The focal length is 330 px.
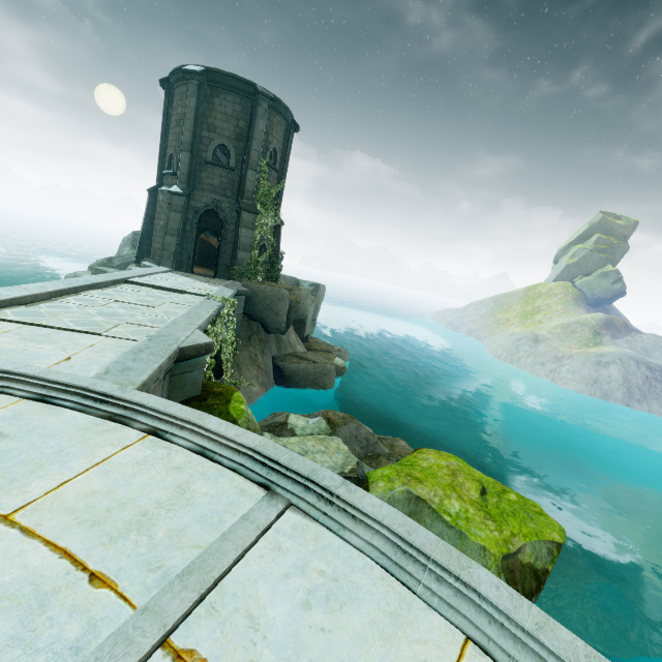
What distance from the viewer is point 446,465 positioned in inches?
317

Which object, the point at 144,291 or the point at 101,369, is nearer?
the point at 101,369

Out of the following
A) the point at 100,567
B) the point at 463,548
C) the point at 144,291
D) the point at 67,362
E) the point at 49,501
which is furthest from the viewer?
the point at 144,291

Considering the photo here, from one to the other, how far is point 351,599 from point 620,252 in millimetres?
75038

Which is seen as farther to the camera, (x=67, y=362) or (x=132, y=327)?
(x=132, y=327)

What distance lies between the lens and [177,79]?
1670cm

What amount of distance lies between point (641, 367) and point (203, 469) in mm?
44199

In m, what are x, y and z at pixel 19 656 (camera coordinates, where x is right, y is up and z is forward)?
(-1.49, -1.56, 1.58)

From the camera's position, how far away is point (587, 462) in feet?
88.8

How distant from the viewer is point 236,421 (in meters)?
6.35

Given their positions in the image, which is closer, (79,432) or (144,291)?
(79,432)

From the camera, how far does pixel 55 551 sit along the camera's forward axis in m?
2.09

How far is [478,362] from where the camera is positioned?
44094 millimetres

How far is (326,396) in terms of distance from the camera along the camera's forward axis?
63.6 feet

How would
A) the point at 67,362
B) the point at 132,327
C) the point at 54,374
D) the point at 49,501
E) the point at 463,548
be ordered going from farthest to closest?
the point at 132,327
the point at 463,548
the point at 67,362
the point at 54,374
the point at 49,501

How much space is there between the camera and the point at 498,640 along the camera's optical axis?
2062mm

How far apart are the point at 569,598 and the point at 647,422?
77.5ft

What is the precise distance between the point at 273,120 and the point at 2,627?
2087cm

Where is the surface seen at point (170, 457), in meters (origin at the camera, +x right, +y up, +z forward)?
(-1.55, -1.22, 3.18)

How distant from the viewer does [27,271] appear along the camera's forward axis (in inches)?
2798

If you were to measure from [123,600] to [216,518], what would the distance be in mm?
758

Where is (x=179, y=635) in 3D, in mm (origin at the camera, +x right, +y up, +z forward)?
(-824, -1657, 1801)

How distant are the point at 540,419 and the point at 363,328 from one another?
3970cm
